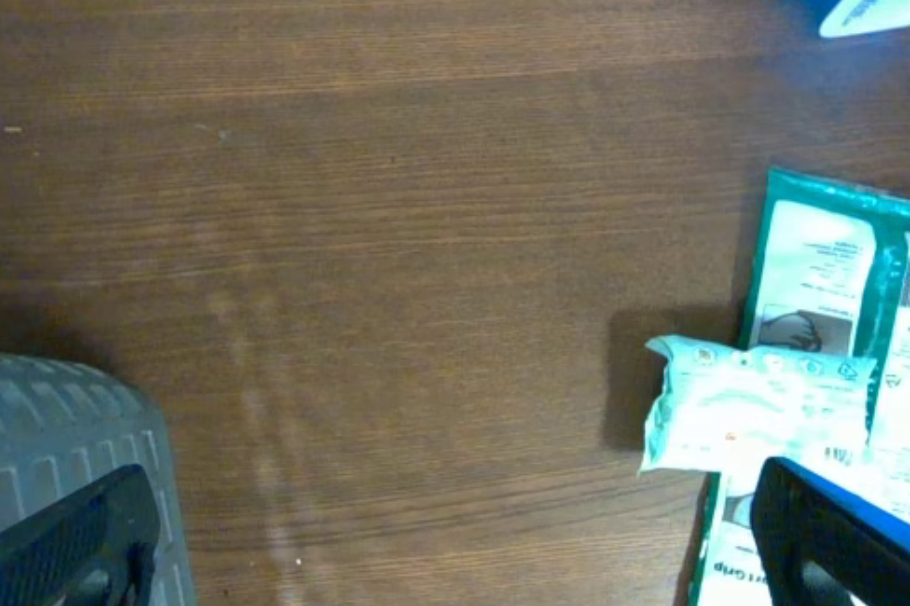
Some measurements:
Question: If the wrist camera were remounted upside down, on which side of the gripper would the green Knorr packet at (873,256) show up in its photos, right or left?
Answer: left

Question: From the camera's view, which side of the gripper, left or right, is the same side the green Knorr packet at (873,256) is on?
Answer: right

